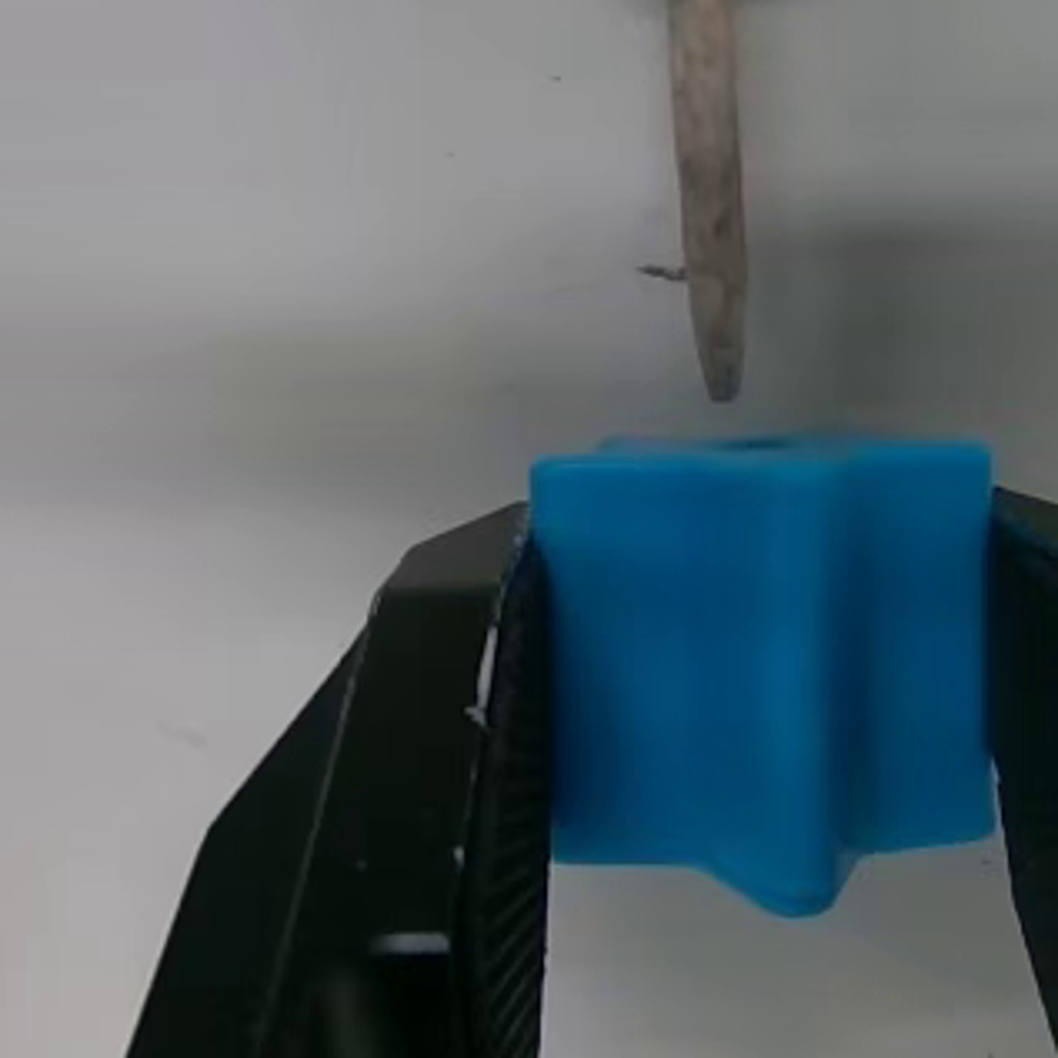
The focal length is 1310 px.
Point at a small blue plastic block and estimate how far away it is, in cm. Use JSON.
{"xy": [772, 679], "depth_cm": 8.2}
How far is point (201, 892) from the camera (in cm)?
6.3
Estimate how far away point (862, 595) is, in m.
0.085
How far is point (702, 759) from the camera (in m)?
0.084
